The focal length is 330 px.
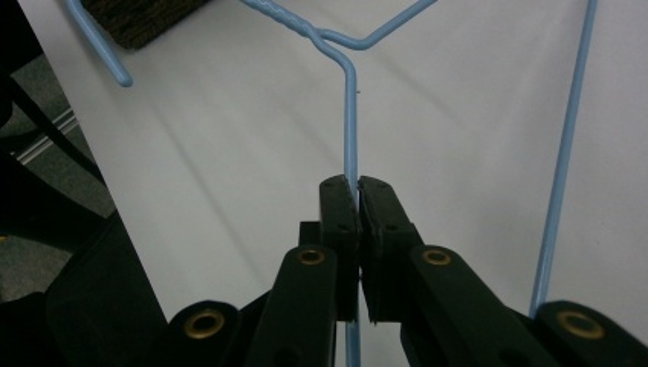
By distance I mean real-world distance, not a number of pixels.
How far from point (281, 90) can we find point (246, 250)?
4.01 inches

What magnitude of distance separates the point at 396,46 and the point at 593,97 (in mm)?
108

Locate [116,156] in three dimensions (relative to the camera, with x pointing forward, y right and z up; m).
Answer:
(0.226, -0.141, 0.018)

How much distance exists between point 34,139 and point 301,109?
1.404 metres

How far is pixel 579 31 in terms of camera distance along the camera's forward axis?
0.597 feet

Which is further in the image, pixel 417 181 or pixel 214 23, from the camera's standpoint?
pixel 214 23

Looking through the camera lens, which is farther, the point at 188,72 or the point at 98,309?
the point at 98,309

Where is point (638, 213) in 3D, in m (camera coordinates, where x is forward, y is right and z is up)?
(0.148, 0.141, -0.014)

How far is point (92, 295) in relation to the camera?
290mm

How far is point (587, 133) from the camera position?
16.4cm

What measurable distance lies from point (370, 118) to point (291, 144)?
4.9 cm

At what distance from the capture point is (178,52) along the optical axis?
0.246 metres

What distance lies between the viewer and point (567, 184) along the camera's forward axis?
158 mm

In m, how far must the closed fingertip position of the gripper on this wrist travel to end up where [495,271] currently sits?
0.088

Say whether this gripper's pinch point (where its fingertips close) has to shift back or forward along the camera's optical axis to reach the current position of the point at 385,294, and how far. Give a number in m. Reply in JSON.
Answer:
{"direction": "back", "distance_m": 0.039}

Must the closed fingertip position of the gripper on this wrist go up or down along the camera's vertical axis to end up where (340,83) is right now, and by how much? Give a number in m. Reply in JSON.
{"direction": "up", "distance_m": 0.068}

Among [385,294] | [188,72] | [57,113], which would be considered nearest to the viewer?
[385,294]

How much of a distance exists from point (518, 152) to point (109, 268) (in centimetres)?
33.9

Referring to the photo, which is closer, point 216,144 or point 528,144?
point 528,144

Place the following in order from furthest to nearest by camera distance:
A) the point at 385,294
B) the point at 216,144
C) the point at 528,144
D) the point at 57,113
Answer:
the point at 57,113
the point at 216,144
the point at 528,144
the point at 385,294

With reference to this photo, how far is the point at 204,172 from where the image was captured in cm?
20.6

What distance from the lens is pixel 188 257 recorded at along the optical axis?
0.190 metres

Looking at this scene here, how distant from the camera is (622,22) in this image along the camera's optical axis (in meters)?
0.178

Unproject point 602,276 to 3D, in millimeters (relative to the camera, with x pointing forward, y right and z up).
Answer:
(143, 121, -40)

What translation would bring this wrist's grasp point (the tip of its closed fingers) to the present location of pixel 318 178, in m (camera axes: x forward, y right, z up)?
(0.076, -0.012, 0.009)

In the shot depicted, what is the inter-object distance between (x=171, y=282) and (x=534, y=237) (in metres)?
0.189

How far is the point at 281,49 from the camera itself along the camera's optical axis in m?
0.225
